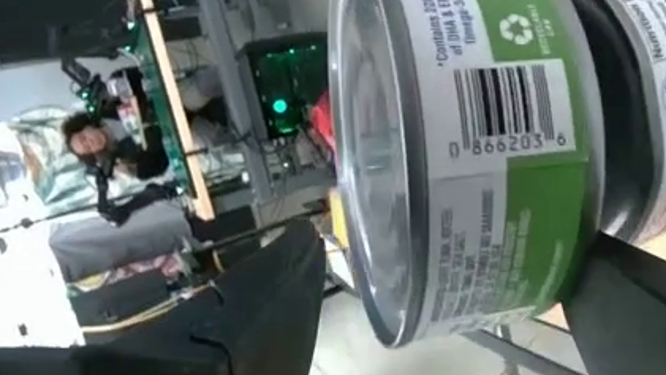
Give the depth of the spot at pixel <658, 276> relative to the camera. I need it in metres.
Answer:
I'd say 0.072 m.
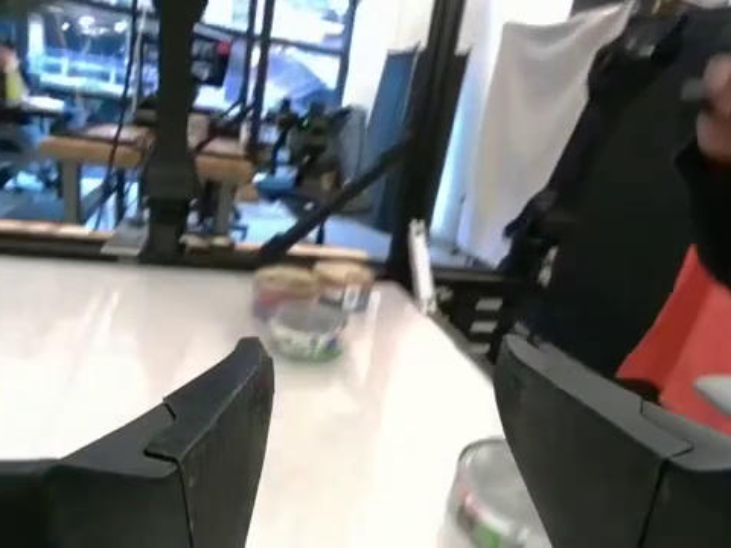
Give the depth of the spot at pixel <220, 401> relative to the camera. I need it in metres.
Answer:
I'd say 0.074 m.
